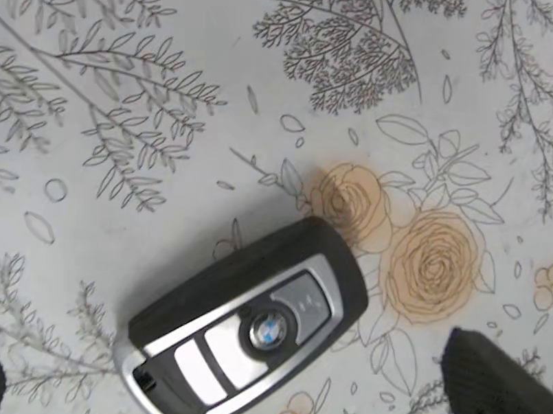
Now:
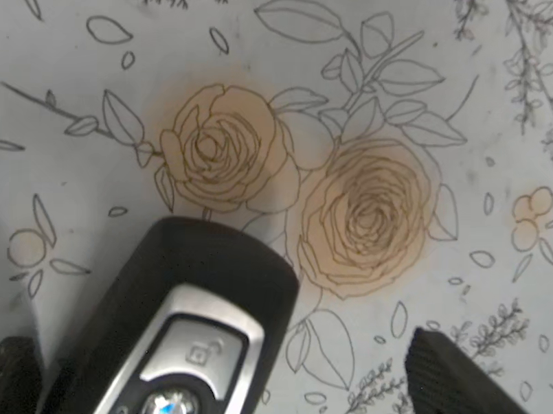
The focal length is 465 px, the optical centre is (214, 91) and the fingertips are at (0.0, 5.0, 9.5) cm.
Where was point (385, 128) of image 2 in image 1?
[450, 205]
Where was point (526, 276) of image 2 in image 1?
[544, 330]
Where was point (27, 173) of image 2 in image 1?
[232, 204]
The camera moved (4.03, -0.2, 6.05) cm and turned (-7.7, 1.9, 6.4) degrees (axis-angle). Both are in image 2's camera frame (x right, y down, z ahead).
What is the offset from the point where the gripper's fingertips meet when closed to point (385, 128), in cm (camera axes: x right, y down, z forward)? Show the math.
In image 1: (450, 205)
Lens distortion: small
Corrected for the turn = (450, 205) rotated by (7.7, -1.9, -6.4) degrees = (434, 114)
Parallax in x = 434 - 385 = 49 px
Pixels from centre = 434 - 214 = 220 px
Depth = (focal length * move right - pixels from centre * move ahead) / parallax = (465 * 4.03 - 220 * 6.05) / 49 = (1873.95 - 1331) / 49 = 542.95 / 49 = 11.1 cm
Right of the camera = (x - centre x) * depth / focal length = (385 - 214) * 11.1 / 465 = 4.1 cm
Down from the camera = (y - centre y) * depth / focal length = (128 - 91) * 11.1 / 465 = 0.9 cm
Offset = (right, down, depth) - fingertips = (4.1, 0.9, 11.1) - (0.0, 5.0, 9.5) = (4.1, -4.1, 1.6) cm
Would closing now pinch that exact spot? no
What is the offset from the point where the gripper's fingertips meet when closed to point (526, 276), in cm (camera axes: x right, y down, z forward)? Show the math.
In image 1: (544, 330)
Lens distortion: small, but non-square pixels can throw off triangulation
Depth by eye ~ 13.1 cm
Right of the camera ~ 8.8 cm
Down from the camera ~ 4.9 cm
Offset = (right, down, depth) - fingertips = (8.8, 4.9, 13.1) - (0.0, 5.0, 9.5) = (8.8, -0.1, 3.6) cm
Would closing now pinch that exact spot? no
